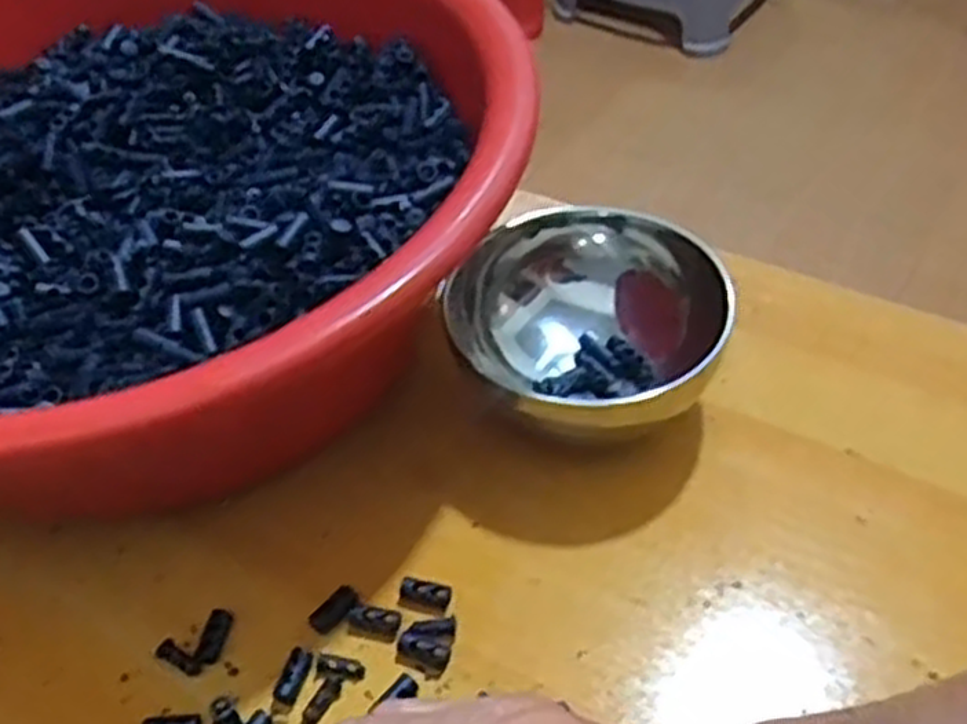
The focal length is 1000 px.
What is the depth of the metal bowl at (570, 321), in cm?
40.3
